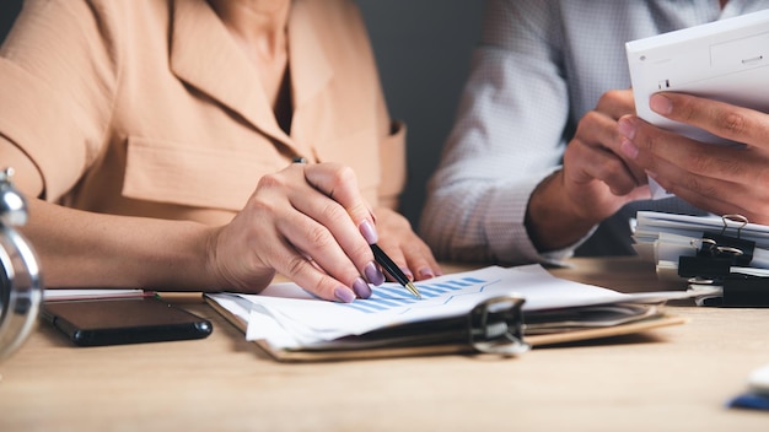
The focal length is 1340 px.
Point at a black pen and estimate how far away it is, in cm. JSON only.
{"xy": [393, 270], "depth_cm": 105.9}
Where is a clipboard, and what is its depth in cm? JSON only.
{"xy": [477, 330], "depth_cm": 89.4}
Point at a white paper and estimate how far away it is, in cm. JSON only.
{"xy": [399, 306], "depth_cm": 100.1}
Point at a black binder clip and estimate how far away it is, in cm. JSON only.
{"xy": [498, 327], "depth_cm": 89.9}
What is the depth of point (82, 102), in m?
1.274
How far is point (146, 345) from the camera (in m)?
0.928
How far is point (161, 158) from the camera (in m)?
1.346
